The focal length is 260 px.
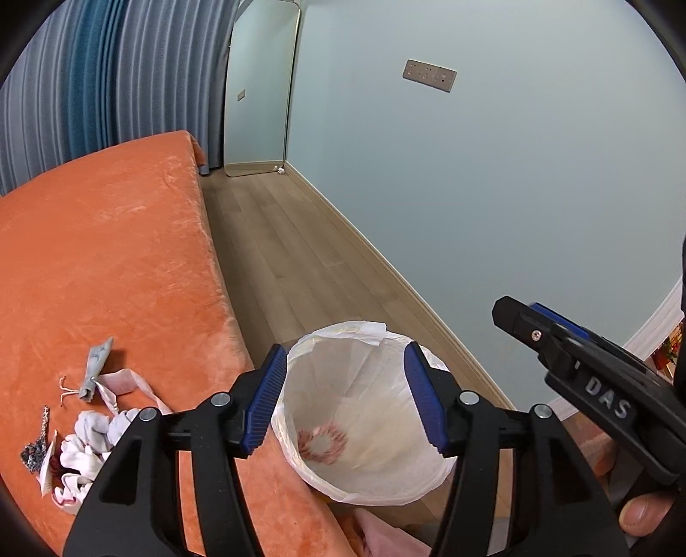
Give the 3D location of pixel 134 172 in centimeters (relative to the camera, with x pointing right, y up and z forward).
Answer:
(-71.8, 36.2, 63.5)

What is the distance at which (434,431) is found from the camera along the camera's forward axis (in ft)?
0.241

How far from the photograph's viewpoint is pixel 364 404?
1.494ft

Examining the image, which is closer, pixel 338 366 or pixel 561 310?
pixel 338 366

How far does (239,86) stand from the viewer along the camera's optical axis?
4.479 feet

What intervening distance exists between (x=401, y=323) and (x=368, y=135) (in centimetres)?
86.9

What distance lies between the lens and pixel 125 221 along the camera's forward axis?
464mm

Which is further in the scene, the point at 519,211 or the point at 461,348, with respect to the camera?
the point at 461,348

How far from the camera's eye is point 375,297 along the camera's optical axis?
3.772ft

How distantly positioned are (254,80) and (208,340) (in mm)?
1867

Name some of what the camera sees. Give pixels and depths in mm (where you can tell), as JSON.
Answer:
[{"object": "grey pouch", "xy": [97, 364]}, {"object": "white liner", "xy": [355, 332], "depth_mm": 369}, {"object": "orange bed", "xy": [107, 256]}, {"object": "leaning mirror", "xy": [257, 86]}, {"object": "pink-red ring-shaped scrap", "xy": [322, 441]}]

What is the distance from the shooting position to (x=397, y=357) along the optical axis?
0.388m

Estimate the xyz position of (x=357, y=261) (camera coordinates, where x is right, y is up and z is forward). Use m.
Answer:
(0.063, 0.084, 1.303)

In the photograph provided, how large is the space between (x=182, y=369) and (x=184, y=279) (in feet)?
0.575

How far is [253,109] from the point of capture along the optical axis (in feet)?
5.059

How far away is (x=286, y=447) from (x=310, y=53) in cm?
196.4

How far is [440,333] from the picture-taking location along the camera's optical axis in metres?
1.031

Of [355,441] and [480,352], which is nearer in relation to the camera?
[355,441]
